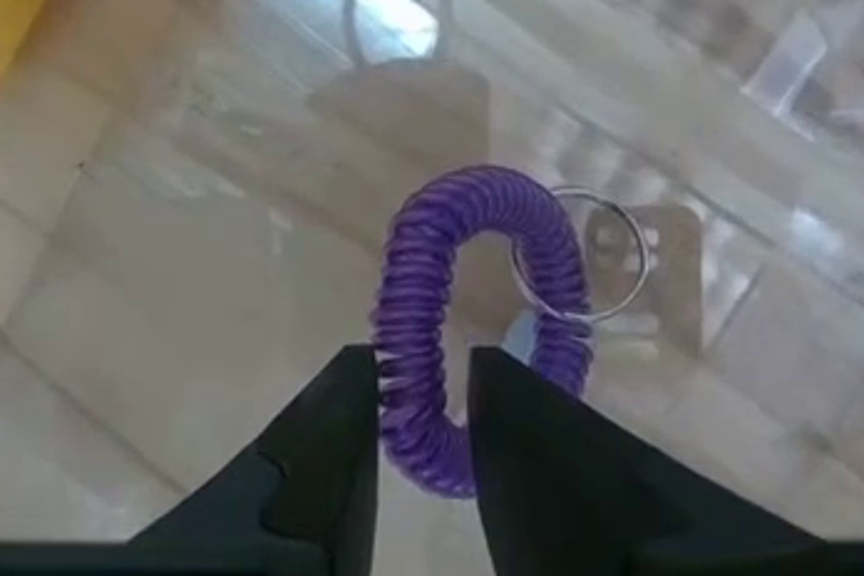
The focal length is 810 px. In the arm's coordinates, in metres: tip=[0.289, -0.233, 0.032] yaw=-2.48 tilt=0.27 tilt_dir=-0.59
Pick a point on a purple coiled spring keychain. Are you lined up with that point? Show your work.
Purple coiled spring keychain: pixel (482, 197)
Where the gripper would land: (428, 371)
Gap right in the image ≈ 0.009 m
Gap up in the image ≈ 0.022 m
Image right, in the arm's axes = (cos(yaw), sin(yaw)) = (cos(-2.48), sin(-2.48)) = (-0.789, -0.614)
Image up, in the arm's axes = (-sin(yaw), cos(yaw)) = (0.614, -0.789)
Move = gap right × image right + gap up × image up = 0.009 × (-0.789, -0.614) + 0.022 × (0.614, -0.789) = (0.006, -0.023) m
New position = tip + move = (0.289, -0.233) + (0.006, -0.023) = (0.295, -0.256) m
Distance to move = √(0.006² + (-0.023)²) = 0.024 m
Lined up (within 0.02 m)? 0.024 ≥ 0.02, so no
